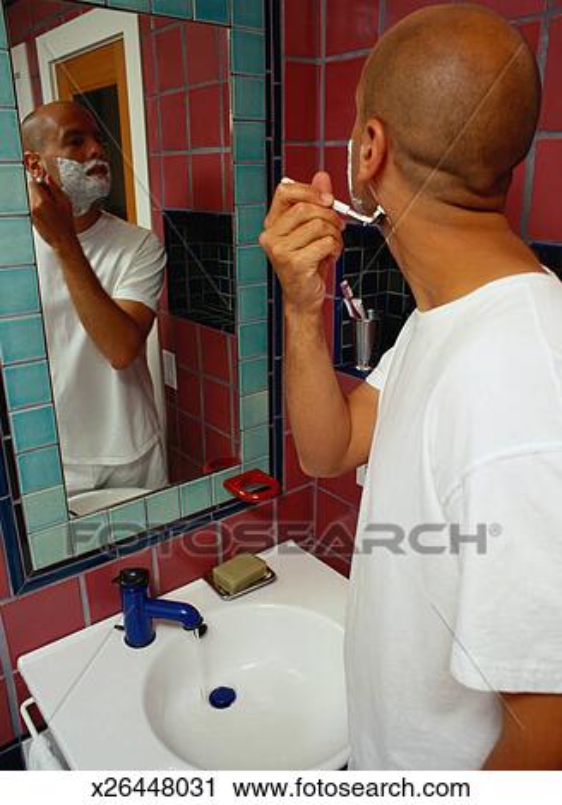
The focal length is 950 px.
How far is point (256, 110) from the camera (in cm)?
130.8
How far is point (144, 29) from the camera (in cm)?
120.0
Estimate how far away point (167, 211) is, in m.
1.272
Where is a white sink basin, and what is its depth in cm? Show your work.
Position in the image: (184, 673)
Edges: (43, 715), (341, 653)
Span in the image = sqrt((341 - 43)^2 + (715 - 653)^2) = 304 px
Physical span: about 42.2 cm
Distance = focal length * physical span / span in the image = 950 * 42.2 / 304 = 131.9 cm
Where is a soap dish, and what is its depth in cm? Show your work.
Position in the image: (240, 591)
Edges: (213, 588), (275, 579)
Span in the image = sqrt((275 - 213)^2 + (588 - 579)^2) = 63 px
Physical span: about 9.6 cm
Distance = focal length * physical span / span in the image = 950 * 9.6 / 63 = 144.8 cm
